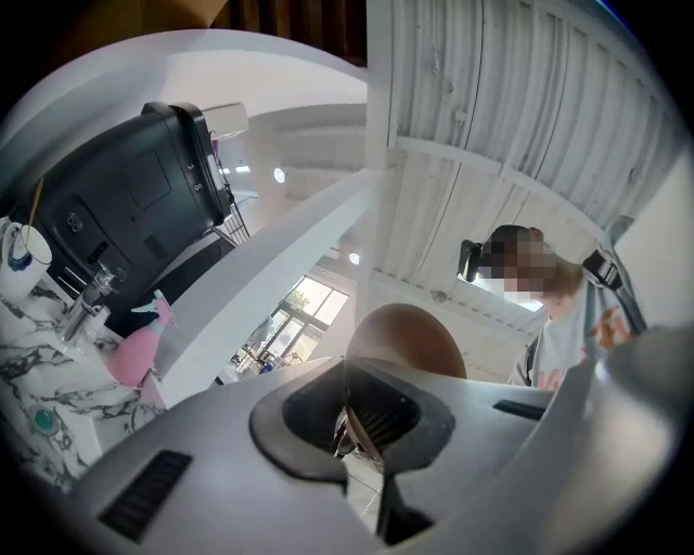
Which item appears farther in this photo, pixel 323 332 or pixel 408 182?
pixel 323 332

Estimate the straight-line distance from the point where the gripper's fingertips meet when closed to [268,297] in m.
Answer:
0.600

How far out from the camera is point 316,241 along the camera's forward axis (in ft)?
2.569

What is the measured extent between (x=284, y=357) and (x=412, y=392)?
5.540 m

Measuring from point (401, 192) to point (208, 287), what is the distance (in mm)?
1865

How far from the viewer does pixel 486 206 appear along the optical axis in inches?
49.28

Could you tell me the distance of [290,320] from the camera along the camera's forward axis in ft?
18.463

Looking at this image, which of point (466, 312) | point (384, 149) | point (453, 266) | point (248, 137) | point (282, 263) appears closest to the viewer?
point (282, 263)

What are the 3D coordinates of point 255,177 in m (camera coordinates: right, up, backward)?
(-2.851, 3.204, -4.385)

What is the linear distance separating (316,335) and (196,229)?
5173 mm

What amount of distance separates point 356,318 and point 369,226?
7.753 ft

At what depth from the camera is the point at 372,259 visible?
7.342 ft

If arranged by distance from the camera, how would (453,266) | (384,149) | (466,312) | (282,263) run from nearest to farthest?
1. (282,263)
2. (384,149)
3. (453,266)
4. (466,312)

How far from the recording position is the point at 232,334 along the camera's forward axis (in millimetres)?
502

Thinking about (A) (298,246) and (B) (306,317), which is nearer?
(A) (298,246)

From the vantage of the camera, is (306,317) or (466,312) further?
(306,317)

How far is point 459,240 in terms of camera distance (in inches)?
64.63

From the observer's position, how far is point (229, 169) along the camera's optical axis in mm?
4309

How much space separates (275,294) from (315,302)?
17.854 feet

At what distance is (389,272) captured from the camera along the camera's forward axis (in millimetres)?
2545

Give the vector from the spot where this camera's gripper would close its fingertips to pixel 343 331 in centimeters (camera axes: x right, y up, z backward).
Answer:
(-5.6, -168.6, -501.1)

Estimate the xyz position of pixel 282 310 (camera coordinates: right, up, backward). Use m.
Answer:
(-2.324, -1.249, -5.848)

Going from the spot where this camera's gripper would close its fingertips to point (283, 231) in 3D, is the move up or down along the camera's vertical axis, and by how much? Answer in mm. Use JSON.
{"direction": "up", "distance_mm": 261}

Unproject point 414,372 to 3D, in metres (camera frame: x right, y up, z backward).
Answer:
(0.039, -0.053, -0.080)

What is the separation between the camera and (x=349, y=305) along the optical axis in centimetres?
567.2

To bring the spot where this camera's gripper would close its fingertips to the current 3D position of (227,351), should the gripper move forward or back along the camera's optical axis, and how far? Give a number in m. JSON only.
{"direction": "forward", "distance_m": 0.386}

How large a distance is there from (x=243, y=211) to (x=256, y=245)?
18.831 feet
